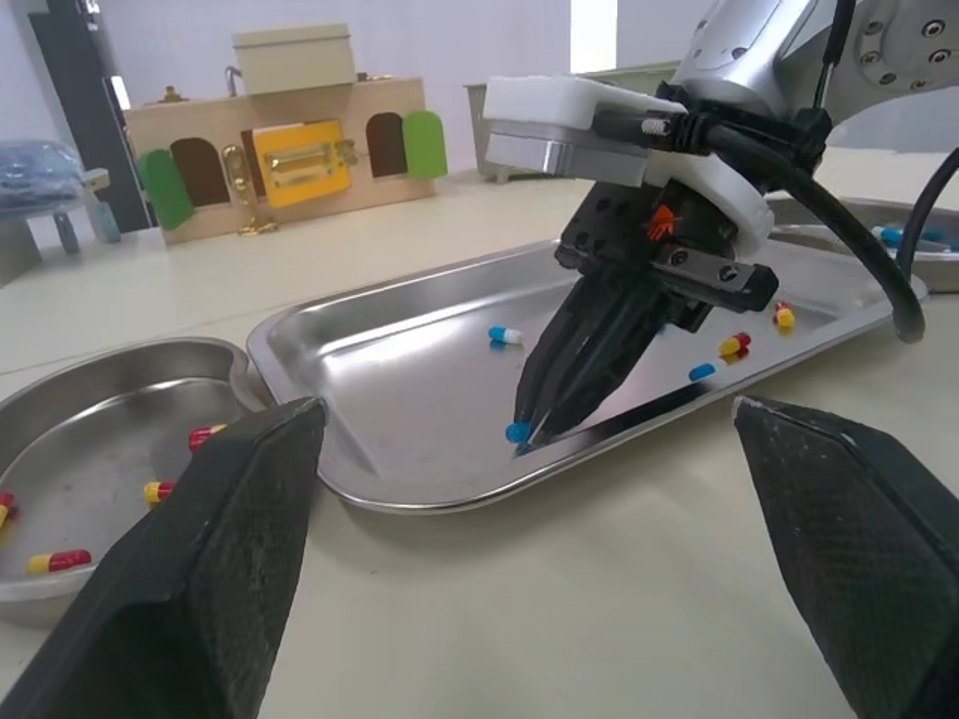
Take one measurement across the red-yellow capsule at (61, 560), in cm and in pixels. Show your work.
Physical span ≈ 2.1 cm
Endpoints: (27, 566), (90, 556)
Apparent span = √((90 − 27)² + (566 − 556)²) = 64 px
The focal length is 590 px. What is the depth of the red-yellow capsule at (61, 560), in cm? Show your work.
Distance from the camera = focal length × physical span / apparent span = 590 × 2.1 / 64 = 19.4 cm
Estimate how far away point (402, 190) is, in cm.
73.7
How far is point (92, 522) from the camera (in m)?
0.22
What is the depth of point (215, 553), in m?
0.06
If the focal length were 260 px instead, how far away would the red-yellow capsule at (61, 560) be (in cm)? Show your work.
Distance from the camera = focal length × physical span / apparent span = 260 × 2.1 / 64 = 8.5 cm
